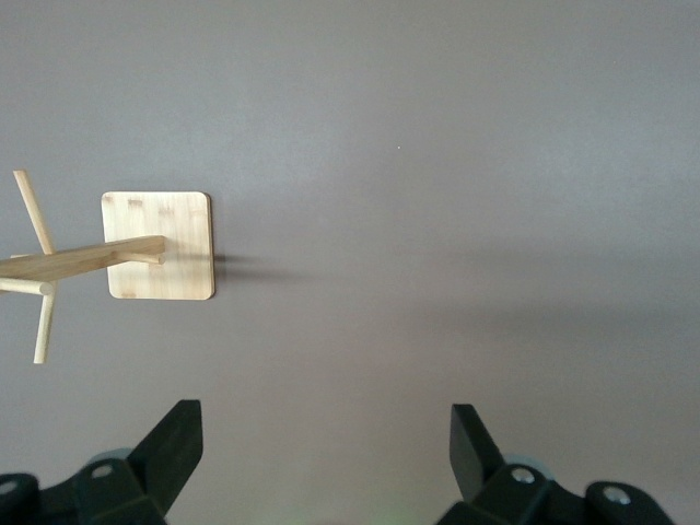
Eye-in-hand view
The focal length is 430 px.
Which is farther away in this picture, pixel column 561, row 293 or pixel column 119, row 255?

Pixel column 561, row 293

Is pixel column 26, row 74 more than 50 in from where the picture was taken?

No

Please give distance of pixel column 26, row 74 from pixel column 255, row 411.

23.5 in

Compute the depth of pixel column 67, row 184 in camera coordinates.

24.6 in

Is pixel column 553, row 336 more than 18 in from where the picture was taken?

Yes

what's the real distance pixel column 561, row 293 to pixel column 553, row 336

2.6 in

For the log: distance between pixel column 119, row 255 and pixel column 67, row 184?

8.9 in

